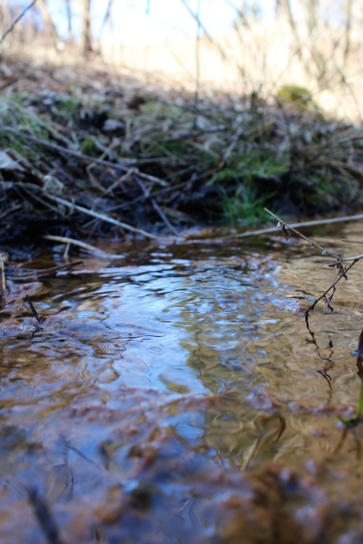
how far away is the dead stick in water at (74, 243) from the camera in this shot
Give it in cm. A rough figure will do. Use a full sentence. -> The camera is separated from the dead stick in water at (74, 243) by 128 centimetres.
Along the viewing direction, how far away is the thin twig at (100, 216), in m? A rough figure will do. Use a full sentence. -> The thin twig at (100, 216) lies at roughly 1.40 metres from the camera.
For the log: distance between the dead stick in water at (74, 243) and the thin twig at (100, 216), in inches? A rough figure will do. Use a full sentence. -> The distance separating the dead stick in water at (74, 243) and the thin twig at (100, 216) is roughly 6 inches.
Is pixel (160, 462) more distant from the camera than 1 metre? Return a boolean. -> false
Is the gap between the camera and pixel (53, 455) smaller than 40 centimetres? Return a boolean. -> false
